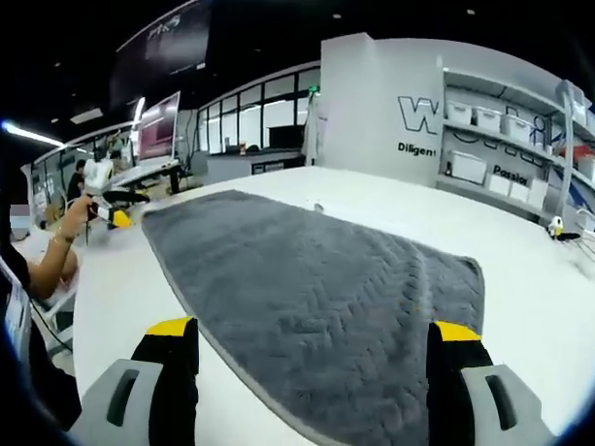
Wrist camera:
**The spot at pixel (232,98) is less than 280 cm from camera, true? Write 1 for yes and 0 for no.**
0

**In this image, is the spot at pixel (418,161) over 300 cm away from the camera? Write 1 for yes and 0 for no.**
0

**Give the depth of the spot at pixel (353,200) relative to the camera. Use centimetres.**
57.4 cm.

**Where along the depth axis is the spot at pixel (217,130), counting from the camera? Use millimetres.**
5418 mm.

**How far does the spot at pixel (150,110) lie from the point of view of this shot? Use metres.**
0.592 m.

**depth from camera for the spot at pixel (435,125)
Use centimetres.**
187.8 cm.

